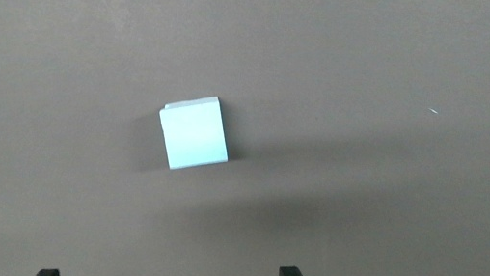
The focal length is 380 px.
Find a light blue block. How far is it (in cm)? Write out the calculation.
Position in the image: (194, 133)
Endpoints: (164, 137), (224, 128)
Span in pixels = √((224 - 164)² + (137 - 128)²) = 61 px
True span ≈ 5.8 cm
Distance from the camera = focal length · true span / span in pixels = 380 · 5.8 / 61 = 36.1 cm
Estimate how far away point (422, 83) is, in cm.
40.7
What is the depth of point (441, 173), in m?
0.43
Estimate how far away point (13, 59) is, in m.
0.41
